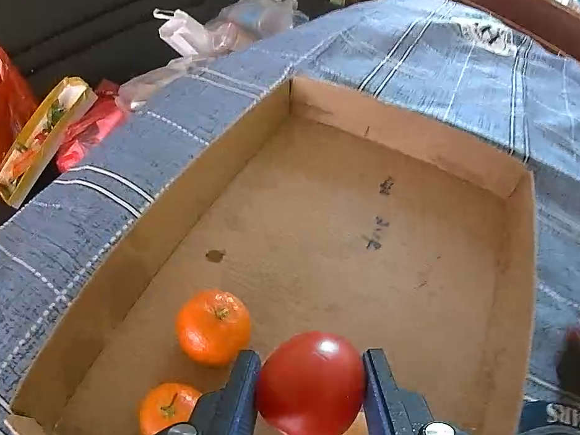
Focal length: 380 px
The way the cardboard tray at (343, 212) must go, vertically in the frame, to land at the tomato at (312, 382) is down.
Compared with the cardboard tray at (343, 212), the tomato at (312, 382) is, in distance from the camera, closer.
